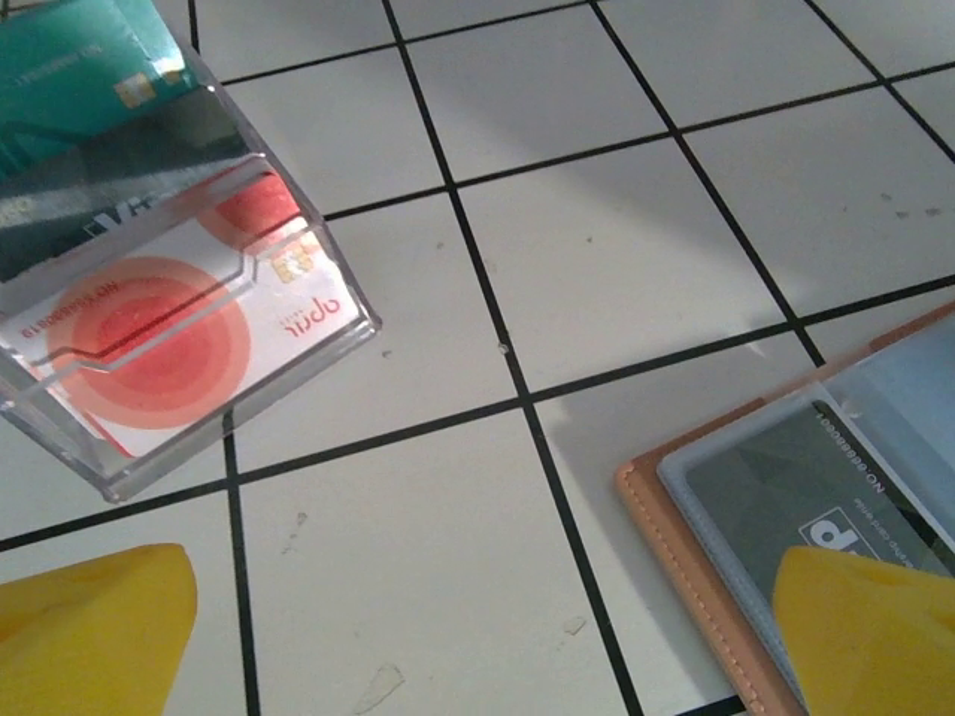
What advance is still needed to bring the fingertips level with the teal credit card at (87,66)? 141mm
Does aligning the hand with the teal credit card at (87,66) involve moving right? No
